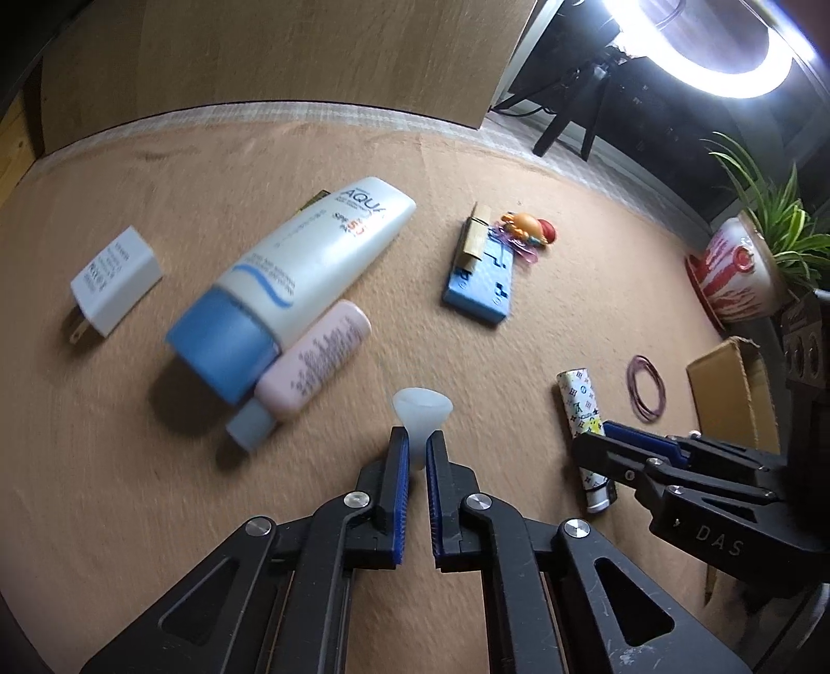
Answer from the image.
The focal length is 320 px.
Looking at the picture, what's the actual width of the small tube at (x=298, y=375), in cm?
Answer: ~2.0 cm.
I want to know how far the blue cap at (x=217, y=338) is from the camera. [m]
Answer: ~0.099 m.
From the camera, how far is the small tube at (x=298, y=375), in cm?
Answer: ~11.2 cm.
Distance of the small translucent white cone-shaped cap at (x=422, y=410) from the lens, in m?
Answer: ~0.119 m.
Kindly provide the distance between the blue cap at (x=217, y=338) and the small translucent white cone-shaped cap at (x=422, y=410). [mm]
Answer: ~81 mm.
